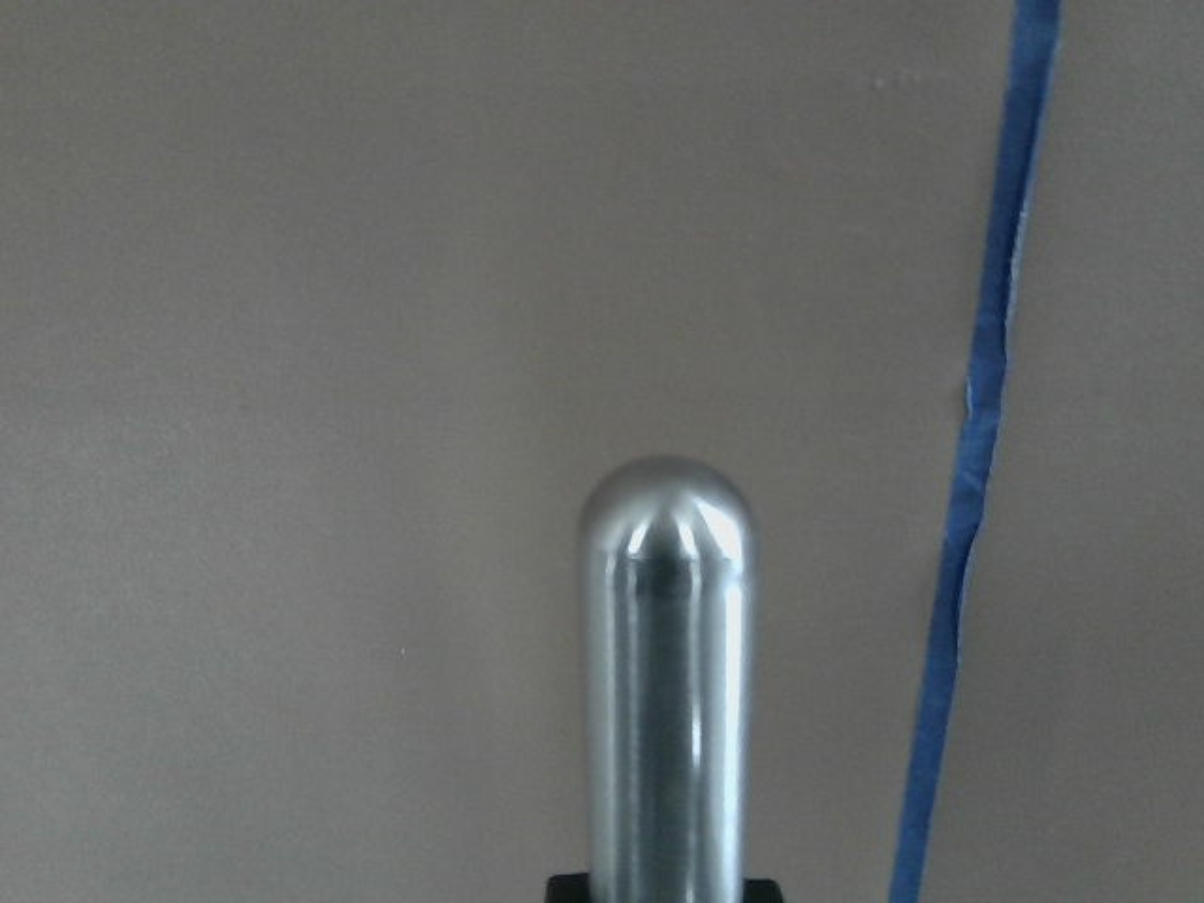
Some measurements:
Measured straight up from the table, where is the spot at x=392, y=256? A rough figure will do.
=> Its height is 0 inches.
